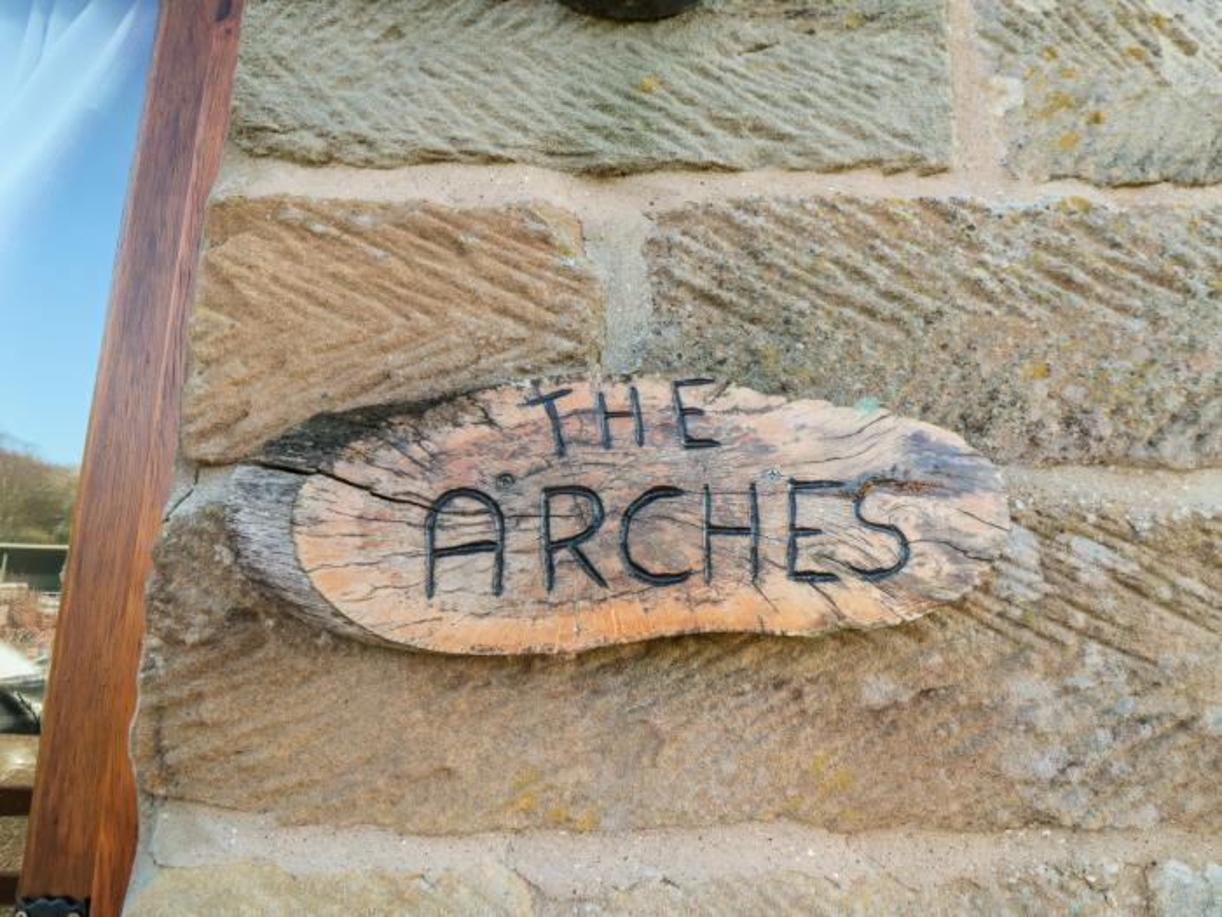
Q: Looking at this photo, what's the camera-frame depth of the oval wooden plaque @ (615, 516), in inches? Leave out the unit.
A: 28.0
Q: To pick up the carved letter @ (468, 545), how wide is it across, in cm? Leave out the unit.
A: 5.1
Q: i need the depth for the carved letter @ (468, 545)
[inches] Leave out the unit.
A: 27.7
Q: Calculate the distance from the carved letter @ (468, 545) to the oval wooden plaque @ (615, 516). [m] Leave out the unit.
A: 0.089
